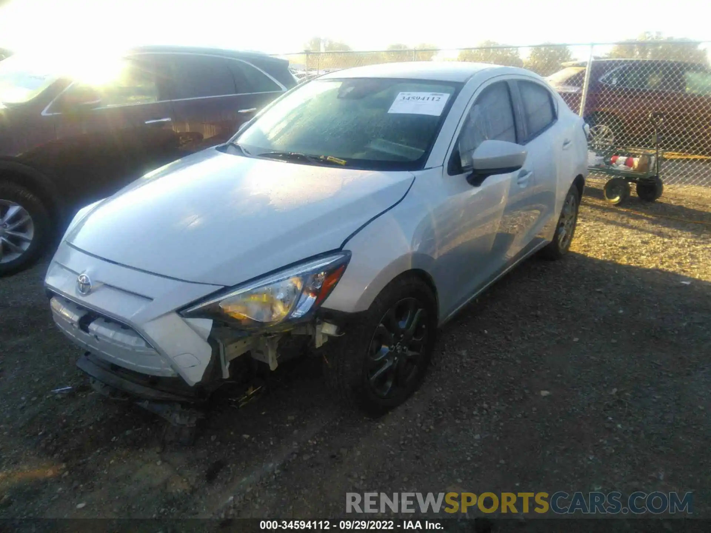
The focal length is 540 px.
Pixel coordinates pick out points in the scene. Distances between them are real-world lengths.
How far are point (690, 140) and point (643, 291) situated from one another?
770 centimetres

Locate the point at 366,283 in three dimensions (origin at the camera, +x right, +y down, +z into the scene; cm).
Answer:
(5, 7, 229)

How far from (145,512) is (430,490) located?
1215mm

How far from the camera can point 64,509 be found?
227 centimetres

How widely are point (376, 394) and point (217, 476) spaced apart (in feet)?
2.69

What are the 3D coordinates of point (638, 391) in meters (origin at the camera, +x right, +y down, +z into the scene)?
(1.60, 0.70, 3.05)

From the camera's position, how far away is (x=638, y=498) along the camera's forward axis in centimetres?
233

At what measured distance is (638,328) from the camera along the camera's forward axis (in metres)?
3.74

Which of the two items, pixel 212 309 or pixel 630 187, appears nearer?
pixel 212 309

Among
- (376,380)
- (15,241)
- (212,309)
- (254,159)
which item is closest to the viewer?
(212,309)

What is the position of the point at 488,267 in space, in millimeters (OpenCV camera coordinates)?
(841, 6, 3416)

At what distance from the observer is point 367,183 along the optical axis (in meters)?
2.69

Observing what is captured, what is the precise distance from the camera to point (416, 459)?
2535 mm

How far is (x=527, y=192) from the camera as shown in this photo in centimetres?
365

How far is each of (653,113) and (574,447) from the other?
9058 millimetres

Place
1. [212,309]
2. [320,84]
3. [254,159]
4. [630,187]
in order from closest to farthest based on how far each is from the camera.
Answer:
1. [212,309]
2. [254,159]
3. [320,84]
4. [630,187]

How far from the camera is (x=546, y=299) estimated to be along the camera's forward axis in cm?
418

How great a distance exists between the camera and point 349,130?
3.24m

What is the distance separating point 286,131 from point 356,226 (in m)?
1.35

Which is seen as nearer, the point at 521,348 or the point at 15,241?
the point at 521,348

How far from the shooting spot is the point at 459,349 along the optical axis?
3457mm

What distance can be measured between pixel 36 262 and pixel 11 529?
10.1 ft

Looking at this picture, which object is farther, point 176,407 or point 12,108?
point 12,108
